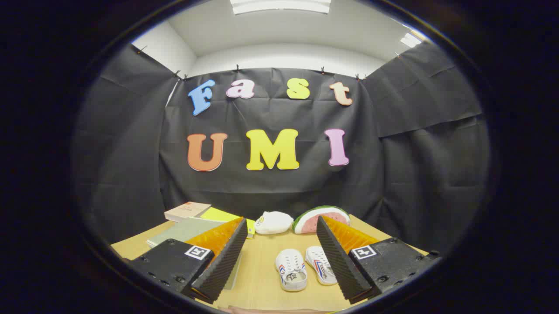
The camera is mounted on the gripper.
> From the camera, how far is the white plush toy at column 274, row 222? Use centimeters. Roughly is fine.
The white plush toy at column 274, row 222 sits about 58 centimeters away.
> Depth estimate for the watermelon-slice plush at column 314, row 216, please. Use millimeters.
586 millimeters or so.
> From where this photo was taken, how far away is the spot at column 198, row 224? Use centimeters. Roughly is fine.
Somewhere near 38 centimeters.
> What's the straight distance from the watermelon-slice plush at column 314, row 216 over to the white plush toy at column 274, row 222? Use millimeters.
My estimate is 186 millimeters.
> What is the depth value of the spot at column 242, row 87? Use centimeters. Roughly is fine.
I'd say 87 centimeters.
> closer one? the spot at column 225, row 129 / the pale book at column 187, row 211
The pale book at column 187, row 211 is nearer the lens.
